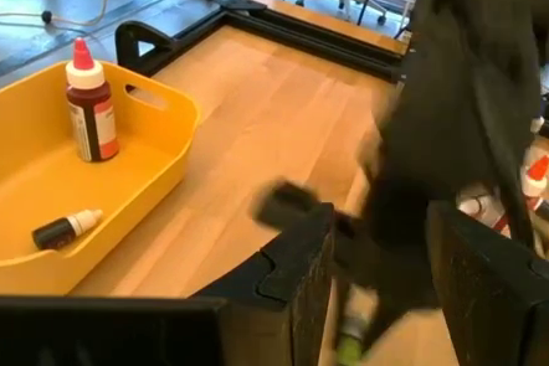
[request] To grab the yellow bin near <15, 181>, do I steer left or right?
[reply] left
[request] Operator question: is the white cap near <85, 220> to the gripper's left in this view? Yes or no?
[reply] yes
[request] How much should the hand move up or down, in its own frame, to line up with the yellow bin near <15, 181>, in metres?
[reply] down 0.089
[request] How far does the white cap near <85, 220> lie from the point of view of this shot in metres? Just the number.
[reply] 0.324
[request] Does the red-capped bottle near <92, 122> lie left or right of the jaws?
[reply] left
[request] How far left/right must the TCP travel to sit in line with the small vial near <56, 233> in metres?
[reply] left 0.225
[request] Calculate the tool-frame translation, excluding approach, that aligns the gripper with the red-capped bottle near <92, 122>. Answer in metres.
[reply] left 0.231 and down 0.045
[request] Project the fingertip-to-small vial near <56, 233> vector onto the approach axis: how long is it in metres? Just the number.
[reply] 0.168
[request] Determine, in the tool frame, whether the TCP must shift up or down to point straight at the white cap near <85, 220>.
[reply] down
